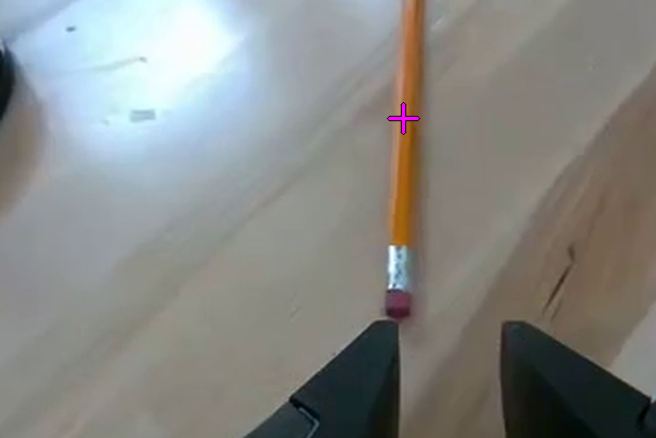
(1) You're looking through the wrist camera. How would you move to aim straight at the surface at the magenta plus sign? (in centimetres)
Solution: Left: 1.0 centimetres / up: 2.2 centimetres.
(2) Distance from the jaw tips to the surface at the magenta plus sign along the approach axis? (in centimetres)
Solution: 11.6 centimetres.
